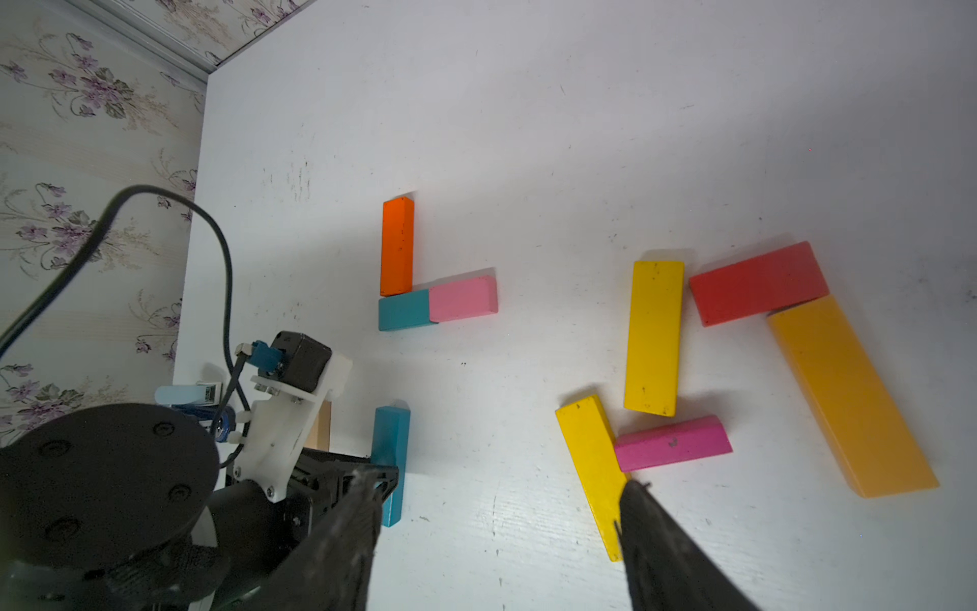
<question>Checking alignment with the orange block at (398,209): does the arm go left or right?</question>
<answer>Left.</answer>
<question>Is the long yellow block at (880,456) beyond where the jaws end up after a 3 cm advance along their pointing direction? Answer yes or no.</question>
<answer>Yes.</answer>
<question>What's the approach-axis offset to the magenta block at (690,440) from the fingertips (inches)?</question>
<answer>3.0 in.</answer>
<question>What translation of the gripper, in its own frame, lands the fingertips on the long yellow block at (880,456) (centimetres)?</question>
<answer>18.4 cm right, 4.8 cm down, 5.7 cm forward.</answer>
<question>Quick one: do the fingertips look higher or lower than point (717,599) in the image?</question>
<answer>Higher.</answer>
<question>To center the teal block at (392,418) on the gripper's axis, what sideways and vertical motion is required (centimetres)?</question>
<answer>9.1 cm left, 12.9 cm down.</answer>
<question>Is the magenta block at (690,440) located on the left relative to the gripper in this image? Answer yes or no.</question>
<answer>No.</answer>
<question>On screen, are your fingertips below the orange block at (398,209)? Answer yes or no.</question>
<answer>Yes.</answer>
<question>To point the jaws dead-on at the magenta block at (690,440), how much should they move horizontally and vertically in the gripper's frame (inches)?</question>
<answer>4.2 in right, 2.3 in down.</answer>
